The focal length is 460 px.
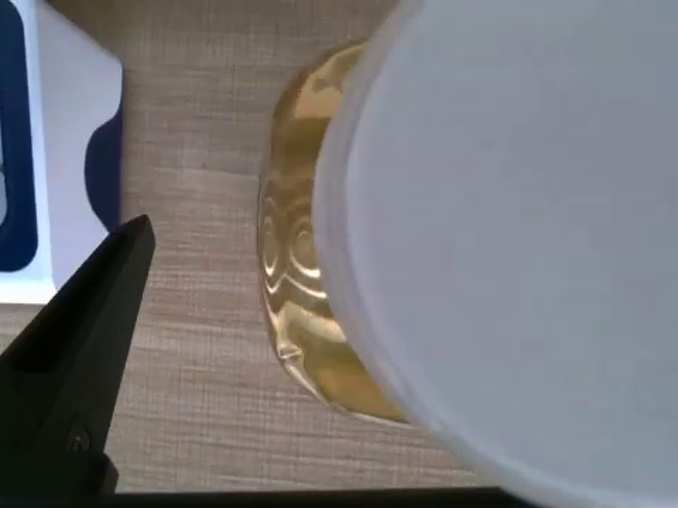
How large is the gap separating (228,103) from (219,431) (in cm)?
13.5

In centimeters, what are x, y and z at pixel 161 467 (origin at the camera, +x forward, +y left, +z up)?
(18.4, 7.3, -8.9)

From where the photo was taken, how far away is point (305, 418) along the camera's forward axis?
0.609 feet

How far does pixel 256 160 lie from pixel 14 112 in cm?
8.6

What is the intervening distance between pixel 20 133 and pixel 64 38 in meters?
0.039

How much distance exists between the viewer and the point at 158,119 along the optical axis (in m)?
0.186

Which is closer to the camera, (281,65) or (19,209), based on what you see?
(19,209)

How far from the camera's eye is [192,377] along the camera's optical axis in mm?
185

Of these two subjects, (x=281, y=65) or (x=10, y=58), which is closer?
(x=10, y=58)

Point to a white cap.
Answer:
(550, 242)

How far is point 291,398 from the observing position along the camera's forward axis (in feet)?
0.610

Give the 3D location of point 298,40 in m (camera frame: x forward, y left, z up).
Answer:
(0.187, 0.017, 0.088)

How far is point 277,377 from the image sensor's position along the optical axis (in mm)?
186

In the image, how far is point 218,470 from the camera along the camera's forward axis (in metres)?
0.184

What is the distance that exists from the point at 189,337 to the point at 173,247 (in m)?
0.038

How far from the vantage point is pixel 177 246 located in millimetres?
185

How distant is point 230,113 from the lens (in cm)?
18.6

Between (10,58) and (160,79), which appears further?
(160,79)
